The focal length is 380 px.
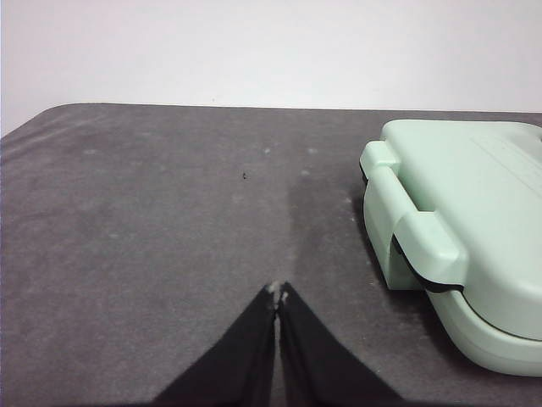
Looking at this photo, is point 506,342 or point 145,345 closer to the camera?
point 506,342

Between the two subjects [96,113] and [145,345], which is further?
[96,113]

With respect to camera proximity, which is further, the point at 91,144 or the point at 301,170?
the point at 91,144

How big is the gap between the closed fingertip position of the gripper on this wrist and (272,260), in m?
0.21

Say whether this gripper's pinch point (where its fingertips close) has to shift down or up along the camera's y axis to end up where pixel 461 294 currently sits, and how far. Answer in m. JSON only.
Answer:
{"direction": "down", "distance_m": 0.022}

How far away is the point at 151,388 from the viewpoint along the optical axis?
0.23 meters

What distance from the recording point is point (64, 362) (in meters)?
0.24

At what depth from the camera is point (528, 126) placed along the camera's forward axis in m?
0.39

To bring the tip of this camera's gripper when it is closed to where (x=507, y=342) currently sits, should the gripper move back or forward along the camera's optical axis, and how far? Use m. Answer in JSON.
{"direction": "forward", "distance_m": 0.079}

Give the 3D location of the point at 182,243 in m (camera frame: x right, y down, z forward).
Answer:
(-0.086, 0.036, 0.348)

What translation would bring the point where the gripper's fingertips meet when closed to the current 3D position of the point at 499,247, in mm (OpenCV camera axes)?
(121, -6, 89)

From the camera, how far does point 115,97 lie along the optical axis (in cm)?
68.7

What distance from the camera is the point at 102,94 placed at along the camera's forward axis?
68.4cm

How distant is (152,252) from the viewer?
13.26 inches

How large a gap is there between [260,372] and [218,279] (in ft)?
0.74

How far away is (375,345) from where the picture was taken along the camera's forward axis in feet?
0.85

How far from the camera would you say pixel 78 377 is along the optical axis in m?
0.23

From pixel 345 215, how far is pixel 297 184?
80 millimetres

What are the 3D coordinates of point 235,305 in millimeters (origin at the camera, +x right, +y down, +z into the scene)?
(-31, 75, 286)

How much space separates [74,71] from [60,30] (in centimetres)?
6.5

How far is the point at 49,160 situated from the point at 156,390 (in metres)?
0.38

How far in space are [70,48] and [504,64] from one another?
0.74 m

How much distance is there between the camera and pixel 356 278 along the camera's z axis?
0.32 metres

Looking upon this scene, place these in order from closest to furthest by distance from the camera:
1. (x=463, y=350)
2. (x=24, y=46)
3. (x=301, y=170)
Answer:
(x=463, y=350) < (x=301, y=170) < (x=24, y=46)

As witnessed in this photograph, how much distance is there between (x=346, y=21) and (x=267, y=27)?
0.432 ft

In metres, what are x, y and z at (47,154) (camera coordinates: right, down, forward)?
(-0.300, -0.064, 0.506)

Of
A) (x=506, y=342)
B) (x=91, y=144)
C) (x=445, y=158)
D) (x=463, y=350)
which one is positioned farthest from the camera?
(x=91, y=144)
